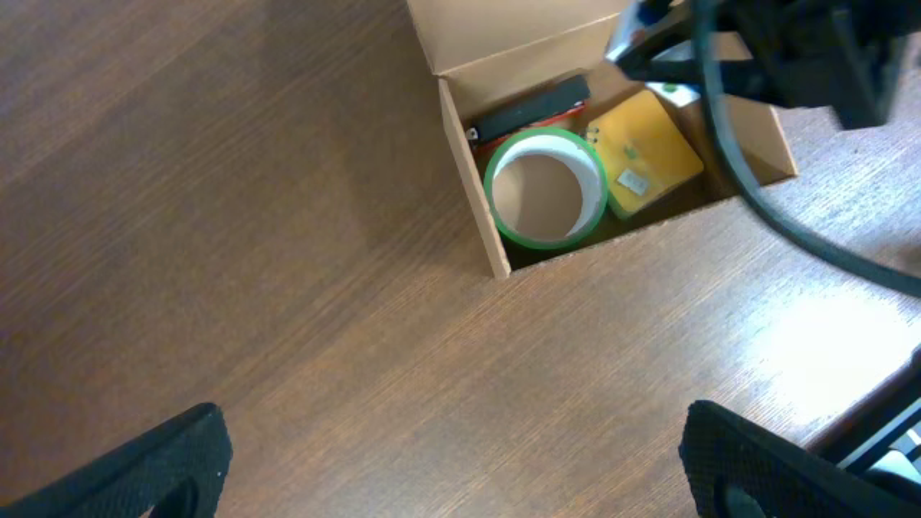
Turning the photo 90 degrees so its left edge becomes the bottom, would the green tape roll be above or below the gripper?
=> above
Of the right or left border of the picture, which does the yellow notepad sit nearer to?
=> right
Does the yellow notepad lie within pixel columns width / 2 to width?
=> yes
